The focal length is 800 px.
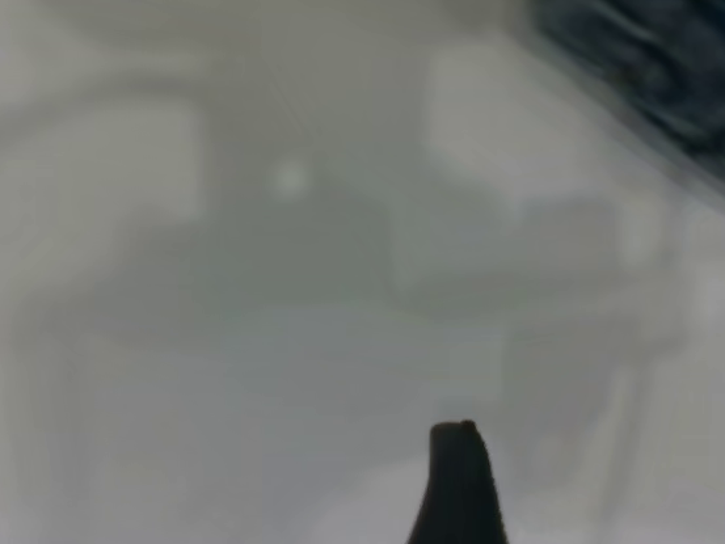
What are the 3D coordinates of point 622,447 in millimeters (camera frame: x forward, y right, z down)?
(180, 58, 39)

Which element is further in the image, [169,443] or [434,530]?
[169,443]

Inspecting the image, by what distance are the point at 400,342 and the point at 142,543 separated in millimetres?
67

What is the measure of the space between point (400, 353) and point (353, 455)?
0.024m

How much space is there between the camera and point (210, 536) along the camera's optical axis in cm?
16.4

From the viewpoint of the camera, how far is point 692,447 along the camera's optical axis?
7.20 inches

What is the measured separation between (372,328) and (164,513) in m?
0.057

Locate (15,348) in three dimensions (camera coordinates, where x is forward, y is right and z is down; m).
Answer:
(0.158, -0.068, 0.015)

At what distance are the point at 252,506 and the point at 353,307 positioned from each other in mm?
46

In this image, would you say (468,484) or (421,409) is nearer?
(468,484)

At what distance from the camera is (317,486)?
0.167 m

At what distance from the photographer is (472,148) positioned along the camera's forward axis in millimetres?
167

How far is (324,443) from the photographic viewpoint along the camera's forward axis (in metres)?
0.168

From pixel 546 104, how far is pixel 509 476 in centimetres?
8.0

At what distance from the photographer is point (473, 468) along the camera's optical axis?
0.358ft

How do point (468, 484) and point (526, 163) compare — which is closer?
point (468, 484)

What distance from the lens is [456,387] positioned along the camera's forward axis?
0.172 metres

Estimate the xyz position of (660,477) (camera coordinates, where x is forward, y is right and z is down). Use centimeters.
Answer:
(18.2, 6.7, 4.7)

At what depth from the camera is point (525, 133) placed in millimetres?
168

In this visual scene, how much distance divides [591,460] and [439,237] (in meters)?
0.061

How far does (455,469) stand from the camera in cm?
10.8
